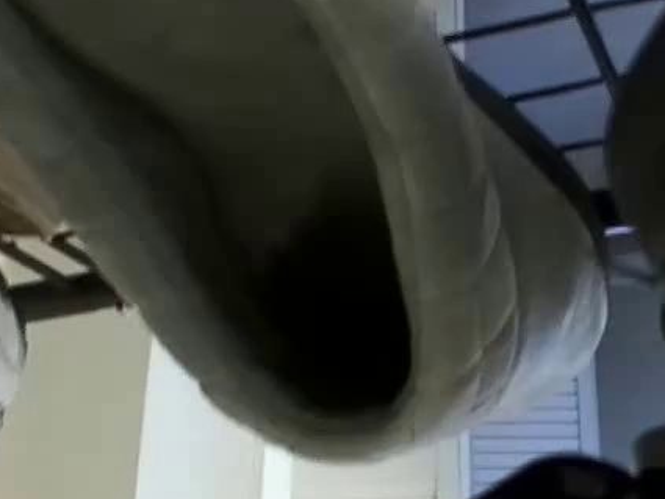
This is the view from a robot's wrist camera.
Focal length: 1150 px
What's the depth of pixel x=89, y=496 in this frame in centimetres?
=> 134.1 cm.
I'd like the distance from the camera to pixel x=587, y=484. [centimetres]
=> 11.6 cm.
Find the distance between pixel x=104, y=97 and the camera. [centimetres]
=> 24.2 cm.
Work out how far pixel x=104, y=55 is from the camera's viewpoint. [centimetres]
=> 23.7 cm.
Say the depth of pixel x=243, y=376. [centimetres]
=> 26.2 cm.
